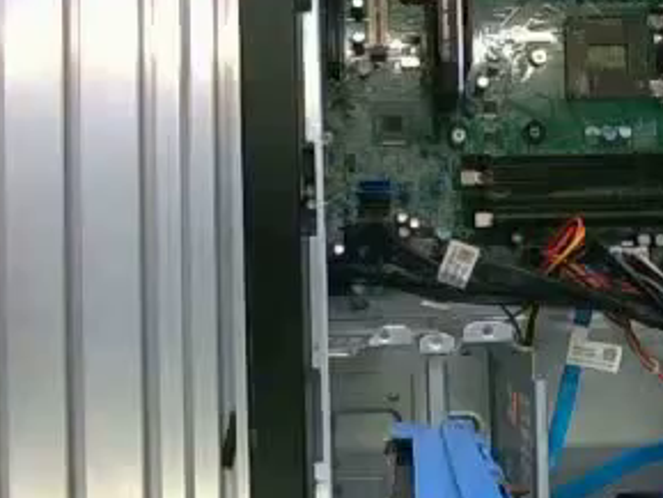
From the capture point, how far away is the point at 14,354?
48.7cm

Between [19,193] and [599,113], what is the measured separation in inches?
11.98

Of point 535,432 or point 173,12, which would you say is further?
point 173,12

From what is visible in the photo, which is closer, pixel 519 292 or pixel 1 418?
pixel 519 292

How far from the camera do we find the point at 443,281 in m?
0.39

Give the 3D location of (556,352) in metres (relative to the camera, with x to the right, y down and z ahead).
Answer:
(0.118, 0.054, 0.470)

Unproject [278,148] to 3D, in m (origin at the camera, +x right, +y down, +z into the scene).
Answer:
(-0.017, -0.033, 0.306)

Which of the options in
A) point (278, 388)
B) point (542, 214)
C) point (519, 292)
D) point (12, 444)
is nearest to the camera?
point (278, 388)

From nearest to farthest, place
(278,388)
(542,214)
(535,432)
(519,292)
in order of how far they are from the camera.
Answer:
(278,388) → (535,432) → (519,292) → (542,214)

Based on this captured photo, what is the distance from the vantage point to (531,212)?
44.4 centimetres

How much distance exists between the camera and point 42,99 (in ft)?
1.61

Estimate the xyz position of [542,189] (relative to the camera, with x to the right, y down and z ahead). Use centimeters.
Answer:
(10.5, -2.9, 44.7)

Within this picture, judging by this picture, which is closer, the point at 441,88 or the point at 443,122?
the point at 441,88

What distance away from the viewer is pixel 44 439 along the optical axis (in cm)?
48.4

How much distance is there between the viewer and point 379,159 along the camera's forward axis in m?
0.46

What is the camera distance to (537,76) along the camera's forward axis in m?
0.46

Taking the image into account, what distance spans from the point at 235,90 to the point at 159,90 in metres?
0.04

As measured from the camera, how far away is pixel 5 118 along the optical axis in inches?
19.38

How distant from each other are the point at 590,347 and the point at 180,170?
0.23 metres

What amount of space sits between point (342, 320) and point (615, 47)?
0.648 feet

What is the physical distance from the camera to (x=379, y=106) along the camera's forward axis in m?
0.46

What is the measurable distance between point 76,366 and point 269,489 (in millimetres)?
219

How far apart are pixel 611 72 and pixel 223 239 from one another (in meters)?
0.22
